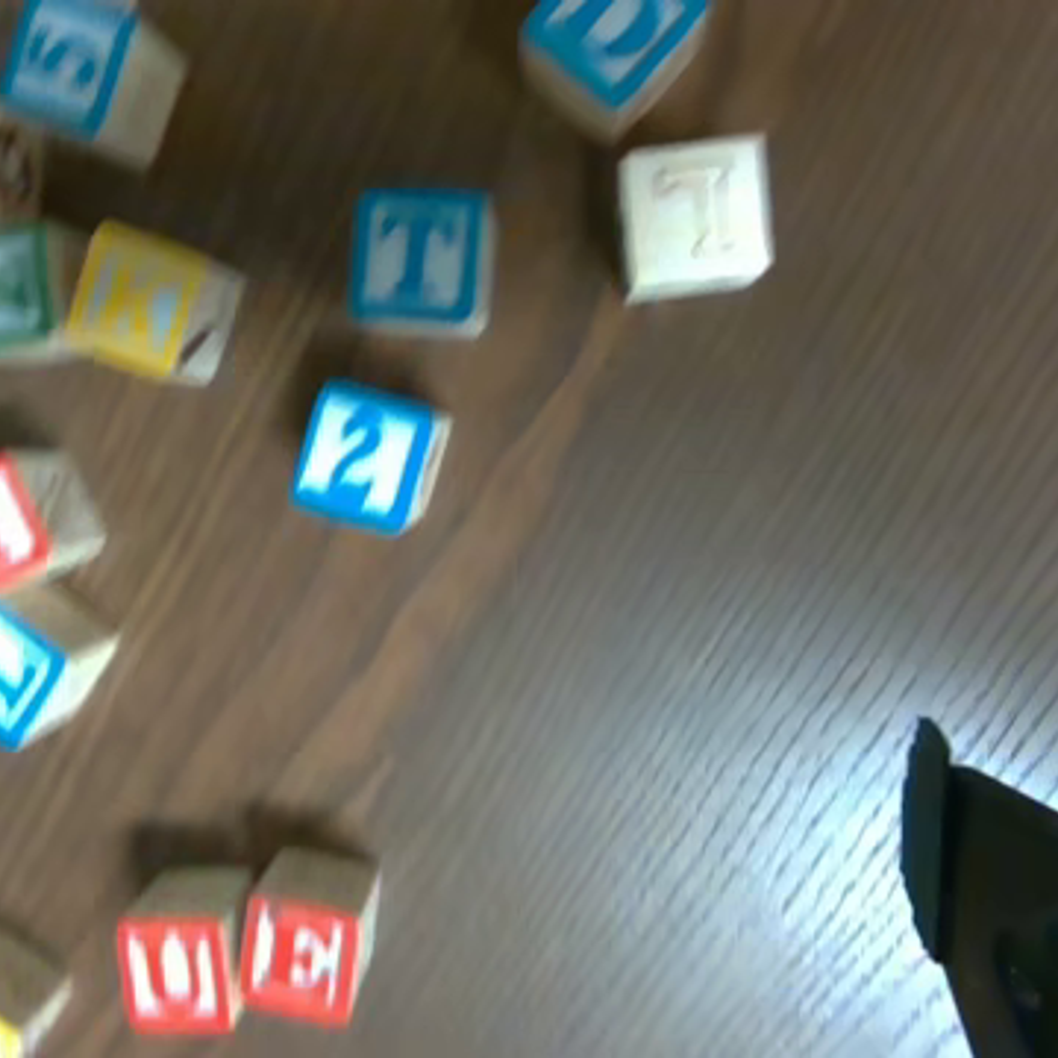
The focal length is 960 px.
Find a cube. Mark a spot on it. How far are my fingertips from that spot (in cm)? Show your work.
Where the fingertips would meet: at (412, 875), depth ≈ 9.5 cm
Cube: at (427, 230), depth ≈ 22.2 cm
Forward = object depth - fingertip depth = 22.2 - 9.5 = 12.7 cm
Right of the fingertips ≈ 0.3 cm
Down from the fingertips ≈ -10.3 cm
Distance = sqrt(forward^2 + right^2 + down^2) = sqrt(12.7^2 + 0.3^2 + (-10.3)^2) = 16.4 cm
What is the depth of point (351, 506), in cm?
23.2
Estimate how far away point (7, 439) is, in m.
0.28
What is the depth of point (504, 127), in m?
0.25
